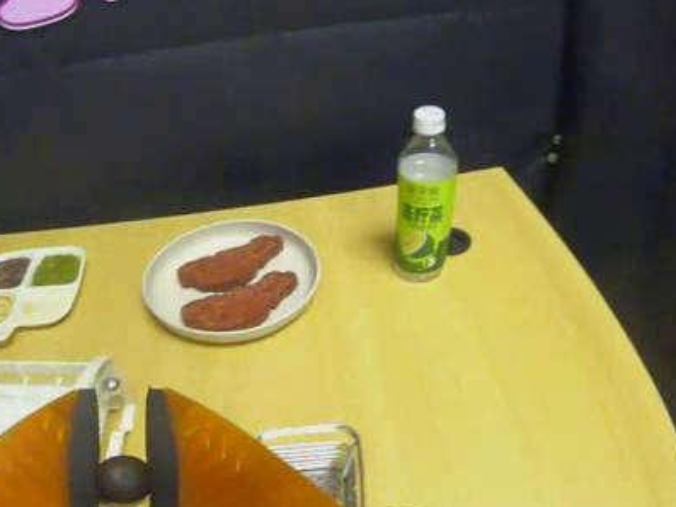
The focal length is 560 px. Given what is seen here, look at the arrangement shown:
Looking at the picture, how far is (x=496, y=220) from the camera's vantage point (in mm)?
719

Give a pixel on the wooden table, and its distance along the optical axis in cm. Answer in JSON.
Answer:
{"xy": [525, 385], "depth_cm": 51.0}

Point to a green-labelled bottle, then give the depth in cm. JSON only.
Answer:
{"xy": [426, 199], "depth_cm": 55.7}

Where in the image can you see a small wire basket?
(322, 460)

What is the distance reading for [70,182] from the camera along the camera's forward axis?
759 mm

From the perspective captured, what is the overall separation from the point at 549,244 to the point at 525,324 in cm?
15.1

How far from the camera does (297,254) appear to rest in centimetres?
66.1

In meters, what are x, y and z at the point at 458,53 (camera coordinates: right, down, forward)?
(0.214, -0.344, 0.831)

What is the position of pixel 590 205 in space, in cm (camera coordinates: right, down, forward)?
(51.6, -8.2, 103.6)

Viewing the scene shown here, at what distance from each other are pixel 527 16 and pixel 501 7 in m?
0.061

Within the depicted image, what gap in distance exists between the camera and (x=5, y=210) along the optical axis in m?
0.754

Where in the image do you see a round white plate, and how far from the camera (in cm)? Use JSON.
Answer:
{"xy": [293, 262], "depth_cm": 65.2}

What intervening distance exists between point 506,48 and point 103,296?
75.9cm

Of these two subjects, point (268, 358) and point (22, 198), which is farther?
point (22, 198)

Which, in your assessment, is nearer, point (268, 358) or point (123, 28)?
point (268, 358)

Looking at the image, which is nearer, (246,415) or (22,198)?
(246,415)

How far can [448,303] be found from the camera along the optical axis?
605mm

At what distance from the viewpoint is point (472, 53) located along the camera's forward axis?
83.9cm

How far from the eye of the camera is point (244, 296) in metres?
0.599

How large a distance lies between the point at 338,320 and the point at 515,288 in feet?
0.677

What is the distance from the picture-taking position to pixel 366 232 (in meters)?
0.710
